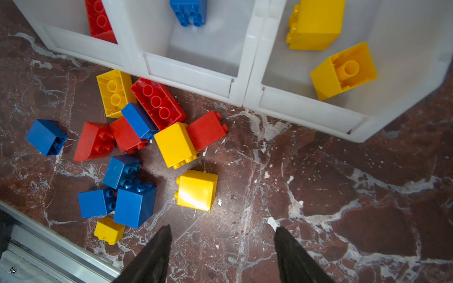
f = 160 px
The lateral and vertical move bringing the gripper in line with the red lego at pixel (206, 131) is 0.014 meters to the left and 0.014 meters up.
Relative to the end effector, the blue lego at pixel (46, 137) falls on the left.
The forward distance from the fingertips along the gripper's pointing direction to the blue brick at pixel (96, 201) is 0.095 meters.
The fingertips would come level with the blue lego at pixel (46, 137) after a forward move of 0.136 meters.
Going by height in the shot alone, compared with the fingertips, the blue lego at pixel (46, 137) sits higher.
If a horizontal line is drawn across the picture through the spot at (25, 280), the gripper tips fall above it.
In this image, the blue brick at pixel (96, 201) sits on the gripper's left.
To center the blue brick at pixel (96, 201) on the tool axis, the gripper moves 0.161 meters to the left and 0.073 meters down.
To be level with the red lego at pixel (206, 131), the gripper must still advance 0.111 meters.
